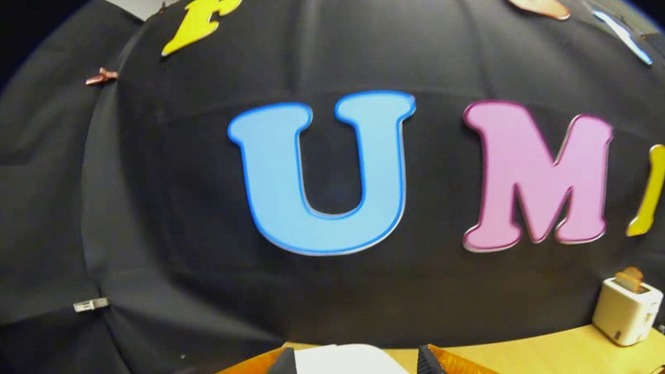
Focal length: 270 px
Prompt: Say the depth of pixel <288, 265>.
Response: 502mm.

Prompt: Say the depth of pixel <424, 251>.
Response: 445mm.

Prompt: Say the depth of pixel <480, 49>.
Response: 371mm.

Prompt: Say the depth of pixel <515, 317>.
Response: 431mm.

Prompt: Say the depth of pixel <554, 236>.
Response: 380mm.

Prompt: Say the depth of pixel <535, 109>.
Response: 358mm.

